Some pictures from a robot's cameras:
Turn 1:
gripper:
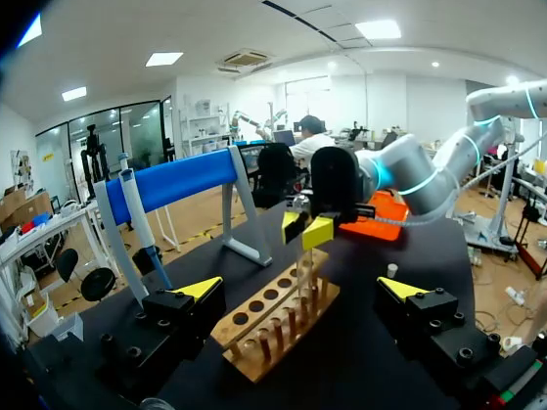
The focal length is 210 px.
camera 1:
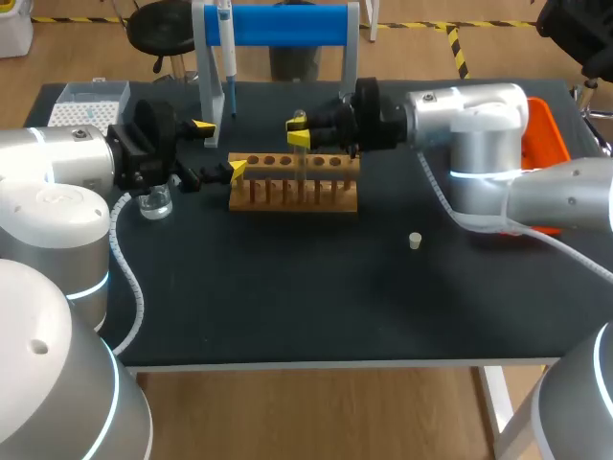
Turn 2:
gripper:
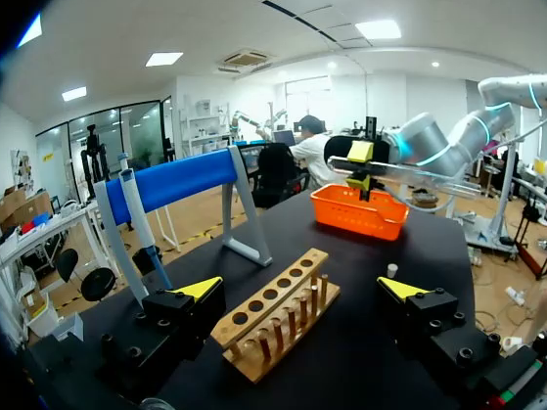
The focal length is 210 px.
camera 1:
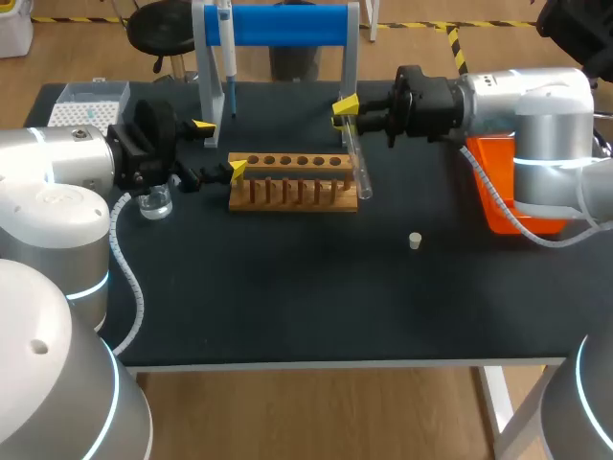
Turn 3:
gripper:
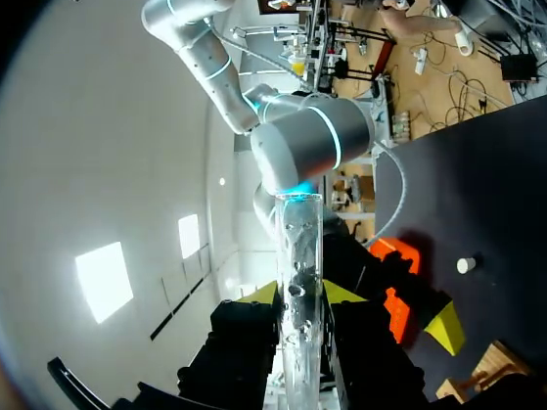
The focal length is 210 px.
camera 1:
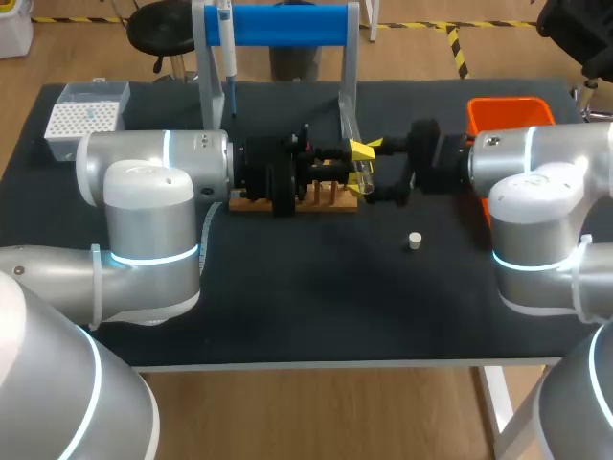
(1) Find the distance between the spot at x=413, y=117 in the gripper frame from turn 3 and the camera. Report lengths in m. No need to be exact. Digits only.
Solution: 1.3
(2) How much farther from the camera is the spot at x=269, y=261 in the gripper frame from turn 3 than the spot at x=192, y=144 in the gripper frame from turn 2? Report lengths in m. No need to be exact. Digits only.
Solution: 1.1
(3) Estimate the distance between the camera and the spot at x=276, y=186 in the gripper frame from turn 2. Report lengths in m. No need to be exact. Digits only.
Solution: 1.7
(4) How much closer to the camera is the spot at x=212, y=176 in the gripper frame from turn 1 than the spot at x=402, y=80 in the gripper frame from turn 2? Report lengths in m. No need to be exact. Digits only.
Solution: 3.2
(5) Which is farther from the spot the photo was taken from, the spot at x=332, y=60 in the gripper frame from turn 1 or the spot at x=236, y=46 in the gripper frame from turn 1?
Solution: spot at x=332, y=60 in the gripper frame from turn 1
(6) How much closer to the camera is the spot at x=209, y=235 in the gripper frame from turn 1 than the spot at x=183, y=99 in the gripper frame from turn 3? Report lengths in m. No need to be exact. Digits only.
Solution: 0.5
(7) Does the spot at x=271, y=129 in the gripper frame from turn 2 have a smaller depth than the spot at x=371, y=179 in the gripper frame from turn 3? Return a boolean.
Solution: False
